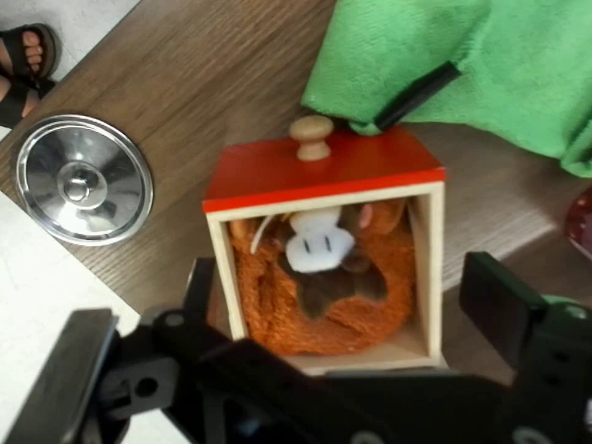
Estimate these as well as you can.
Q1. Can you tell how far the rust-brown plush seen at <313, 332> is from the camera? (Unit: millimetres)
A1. roughly 258mm

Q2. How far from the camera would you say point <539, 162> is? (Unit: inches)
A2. roughly 11.9in

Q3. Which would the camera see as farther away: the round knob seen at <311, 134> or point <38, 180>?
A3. point <38, 180>

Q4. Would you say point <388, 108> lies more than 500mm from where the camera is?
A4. nope

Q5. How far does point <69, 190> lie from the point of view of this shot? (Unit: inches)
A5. roughly 12.1in

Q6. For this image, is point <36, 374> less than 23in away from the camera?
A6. nope

